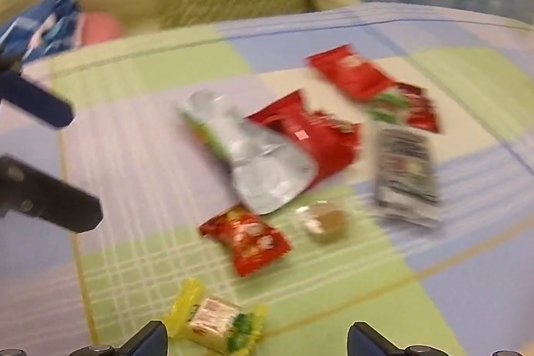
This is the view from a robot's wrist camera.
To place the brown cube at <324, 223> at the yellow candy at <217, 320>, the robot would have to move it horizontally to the left in the image.
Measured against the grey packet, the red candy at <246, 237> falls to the left in the image.
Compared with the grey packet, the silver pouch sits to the left in the photo.
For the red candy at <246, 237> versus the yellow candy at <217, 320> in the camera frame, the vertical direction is up.
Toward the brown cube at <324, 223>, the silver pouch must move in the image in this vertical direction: down.
